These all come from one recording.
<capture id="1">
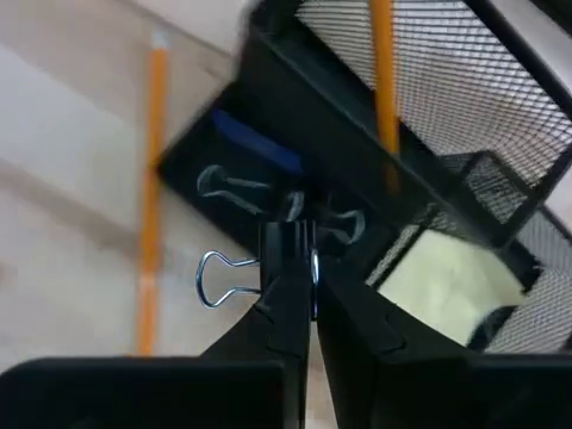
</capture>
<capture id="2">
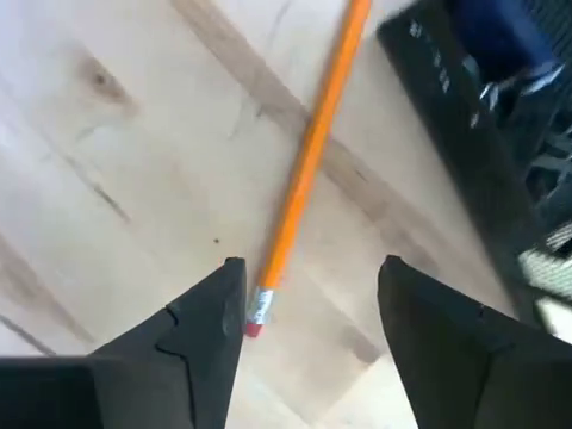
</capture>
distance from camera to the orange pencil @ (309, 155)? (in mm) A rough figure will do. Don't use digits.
one hundred fifty-three millimetres
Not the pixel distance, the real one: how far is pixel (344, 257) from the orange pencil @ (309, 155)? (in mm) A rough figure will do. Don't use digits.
forty-five millimetres
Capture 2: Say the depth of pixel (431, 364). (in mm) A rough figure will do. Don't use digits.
seventy-eight millimetres
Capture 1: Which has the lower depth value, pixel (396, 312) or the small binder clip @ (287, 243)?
pixel (396, 312)
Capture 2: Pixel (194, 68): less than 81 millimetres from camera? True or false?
false
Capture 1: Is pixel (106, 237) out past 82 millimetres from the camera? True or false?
true
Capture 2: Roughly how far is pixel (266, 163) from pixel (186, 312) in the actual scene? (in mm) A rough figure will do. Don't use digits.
eighty-eight millimetres
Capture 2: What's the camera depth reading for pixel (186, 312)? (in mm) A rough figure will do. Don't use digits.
seventy-one millimetres
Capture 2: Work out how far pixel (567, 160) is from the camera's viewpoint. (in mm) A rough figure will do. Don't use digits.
one hundred fifty-five millimetres
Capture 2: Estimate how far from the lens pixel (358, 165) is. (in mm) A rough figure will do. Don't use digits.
one hundred fifty-eight millimetres
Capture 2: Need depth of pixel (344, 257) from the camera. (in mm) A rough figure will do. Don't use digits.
one hundred sixty-one millimetres
